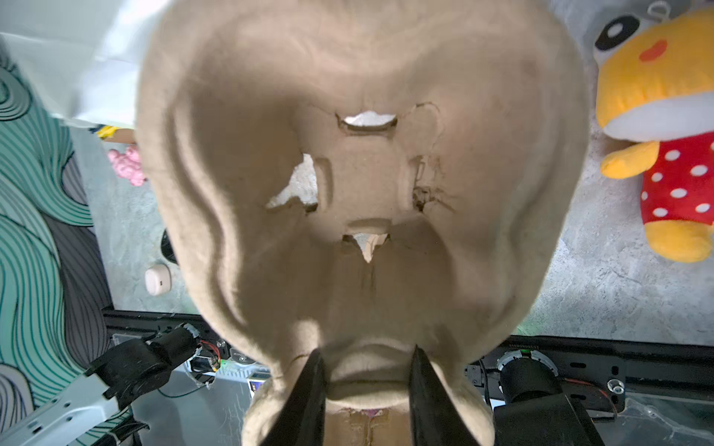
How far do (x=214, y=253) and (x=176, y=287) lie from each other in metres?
0.593

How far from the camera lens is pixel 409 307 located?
92 millimetres

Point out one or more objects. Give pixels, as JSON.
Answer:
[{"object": "brown pulp carrier", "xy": [363, 174]}]

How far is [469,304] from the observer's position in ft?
0.280

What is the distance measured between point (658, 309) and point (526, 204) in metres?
0.360

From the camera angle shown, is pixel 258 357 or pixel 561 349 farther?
pixel 561 349

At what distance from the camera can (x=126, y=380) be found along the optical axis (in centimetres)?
38.2

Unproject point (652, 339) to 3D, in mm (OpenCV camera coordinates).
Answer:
(319, 126, 280)

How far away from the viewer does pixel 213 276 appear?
0.235 ft

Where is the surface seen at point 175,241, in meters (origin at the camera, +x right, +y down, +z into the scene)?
(-0.050, 0.005, 0.066)

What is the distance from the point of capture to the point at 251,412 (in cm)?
9.2

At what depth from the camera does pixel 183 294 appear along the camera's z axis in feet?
1.716

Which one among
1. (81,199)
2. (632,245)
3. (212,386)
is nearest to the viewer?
(632,245)

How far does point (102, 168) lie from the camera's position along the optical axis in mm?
544

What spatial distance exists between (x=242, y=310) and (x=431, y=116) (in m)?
0.080

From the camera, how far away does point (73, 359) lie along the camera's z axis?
0.579 meters

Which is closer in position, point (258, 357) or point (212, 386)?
point (258, 357)

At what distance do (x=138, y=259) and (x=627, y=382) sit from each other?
853mm
